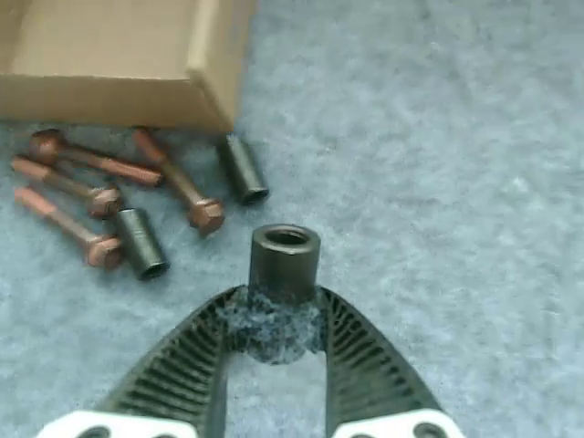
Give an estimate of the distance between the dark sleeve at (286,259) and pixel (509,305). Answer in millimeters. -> Approx. 139 millimeters.
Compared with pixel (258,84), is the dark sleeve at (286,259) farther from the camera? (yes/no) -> No.
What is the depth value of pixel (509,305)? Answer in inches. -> Approx. 7.6 inches.
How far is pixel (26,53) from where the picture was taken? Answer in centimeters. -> Approx. 25.7 centimeters.
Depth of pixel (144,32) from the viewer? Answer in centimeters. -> Approx. 25.2 centimeters.
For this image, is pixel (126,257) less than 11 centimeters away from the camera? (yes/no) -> No.
